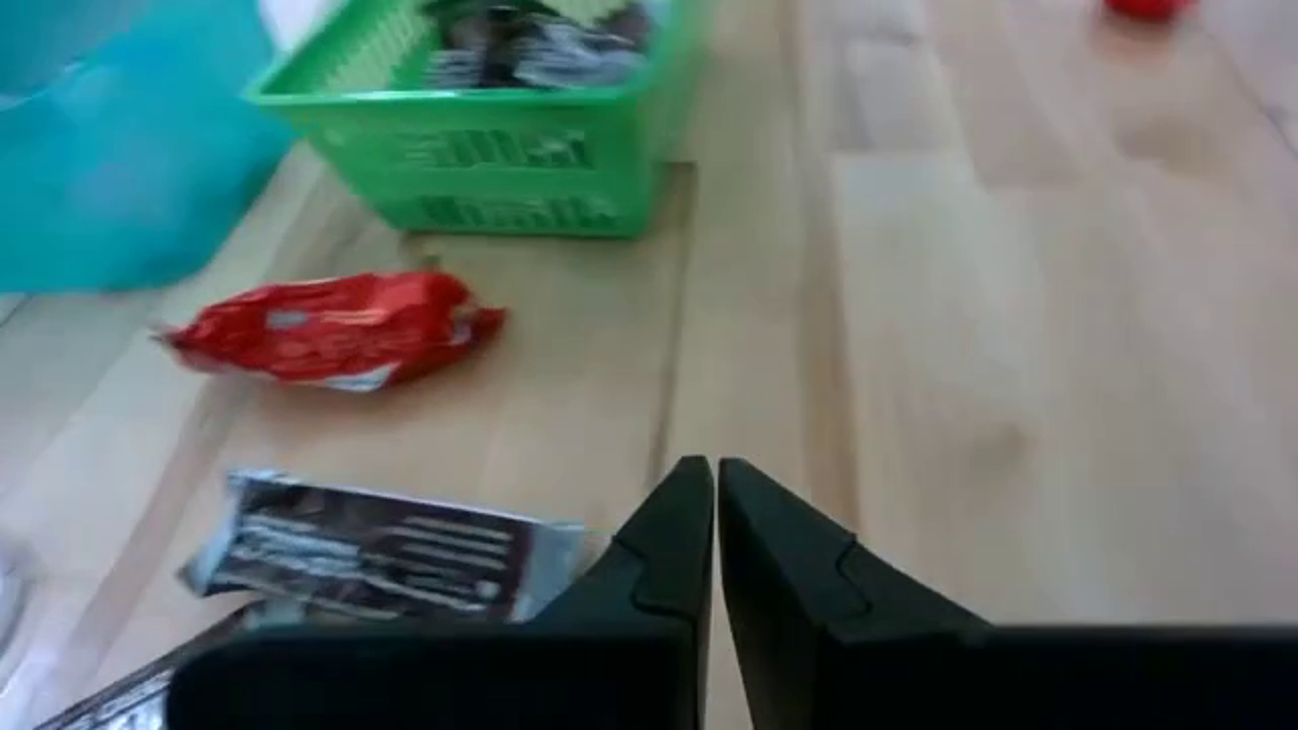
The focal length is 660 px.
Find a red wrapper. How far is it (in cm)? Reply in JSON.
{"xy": [353, 333], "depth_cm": 17.0}
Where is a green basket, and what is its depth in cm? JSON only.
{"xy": [483, 161], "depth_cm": 17.8}
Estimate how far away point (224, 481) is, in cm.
16.7
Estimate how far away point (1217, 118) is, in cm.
20.4
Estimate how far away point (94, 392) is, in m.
0.193
